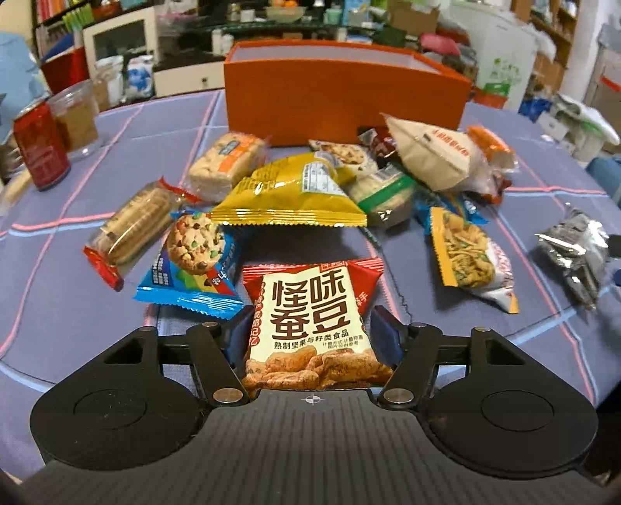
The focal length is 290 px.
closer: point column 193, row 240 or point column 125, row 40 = point column 193, row 240
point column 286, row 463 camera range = 4.2 cm
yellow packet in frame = yes
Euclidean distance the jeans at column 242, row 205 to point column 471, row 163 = not visible
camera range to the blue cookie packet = 16.3 cm
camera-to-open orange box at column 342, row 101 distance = 27.9 cm
